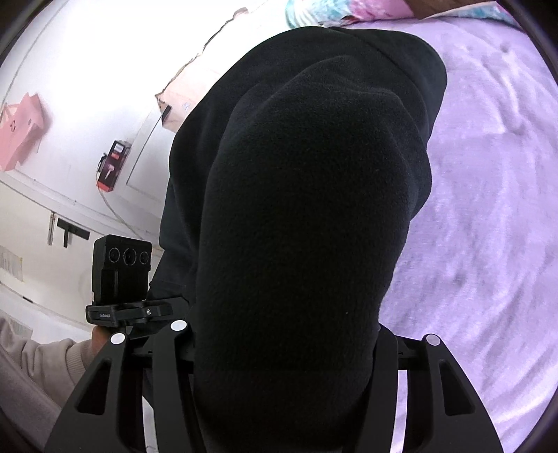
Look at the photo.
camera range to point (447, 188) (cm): 20.2
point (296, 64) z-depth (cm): 9.9
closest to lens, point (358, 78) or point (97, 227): point (358, 78)
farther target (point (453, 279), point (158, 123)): point (158, 123)
